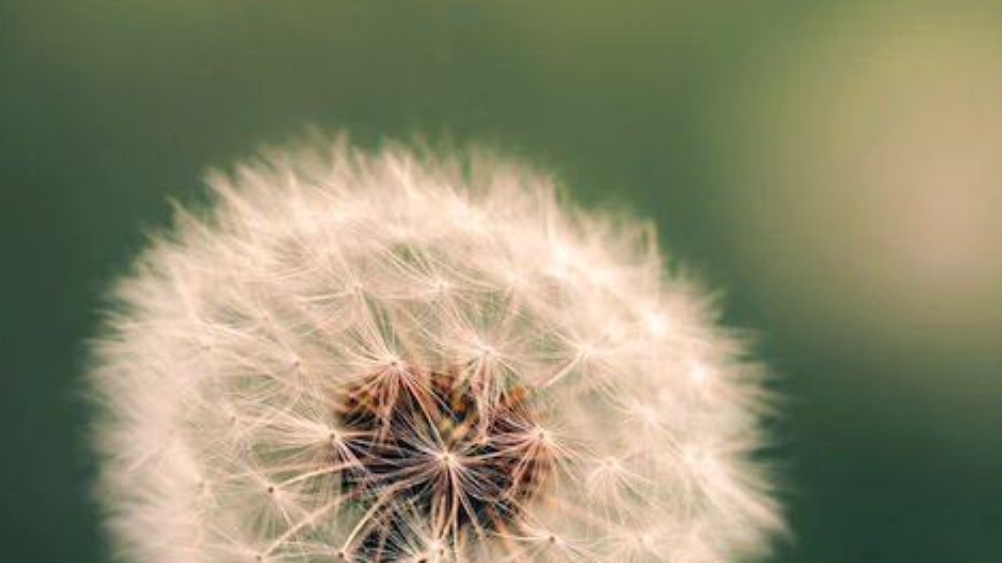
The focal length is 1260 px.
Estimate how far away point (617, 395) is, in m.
0.09
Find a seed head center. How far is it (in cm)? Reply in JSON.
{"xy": [440, 448], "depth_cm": 7.8}
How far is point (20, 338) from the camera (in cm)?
10.5
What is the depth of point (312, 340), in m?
0.08
